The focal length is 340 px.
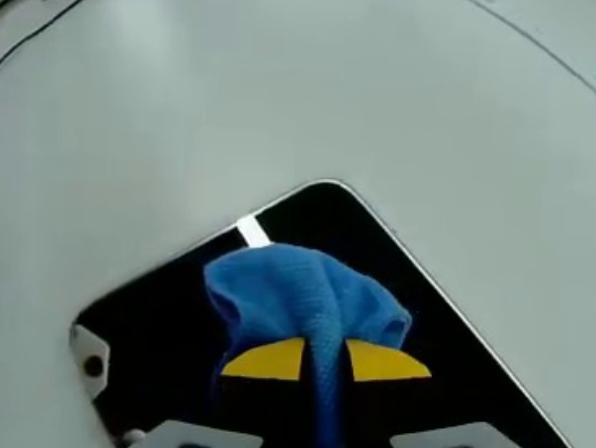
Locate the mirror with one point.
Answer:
(183, 320)

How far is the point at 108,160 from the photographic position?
18.8cm

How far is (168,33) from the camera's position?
0.849 ft

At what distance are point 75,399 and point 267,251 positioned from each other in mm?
120

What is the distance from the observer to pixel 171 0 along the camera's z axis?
295 mm

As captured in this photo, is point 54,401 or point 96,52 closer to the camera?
point 54,401

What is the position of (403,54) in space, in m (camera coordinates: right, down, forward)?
(0.084, -0.133, 0.241)

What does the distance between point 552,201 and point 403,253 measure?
117mm

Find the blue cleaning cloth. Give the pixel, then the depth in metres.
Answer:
(308, 292), 0.125 metres

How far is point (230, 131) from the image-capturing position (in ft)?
0.650

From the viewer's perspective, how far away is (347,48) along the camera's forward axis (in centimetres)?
24.2

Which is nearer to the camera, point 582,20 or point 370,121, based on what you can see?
point 370,121

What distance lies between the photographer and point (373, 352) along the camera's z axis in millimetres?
98

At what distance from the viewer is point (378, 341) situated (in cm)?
12.0

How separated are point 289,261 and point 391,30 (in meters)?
0.238

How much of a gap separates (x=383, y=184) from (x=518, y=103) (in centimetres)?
15.1

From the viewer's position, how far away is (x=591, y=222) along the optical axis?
0.167 meters

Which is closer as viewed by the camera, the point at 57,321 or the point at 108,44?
the point at 57,321

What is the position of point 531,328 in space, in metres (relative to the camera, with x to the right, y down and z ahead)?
(0.117, 0.056, 0.140)
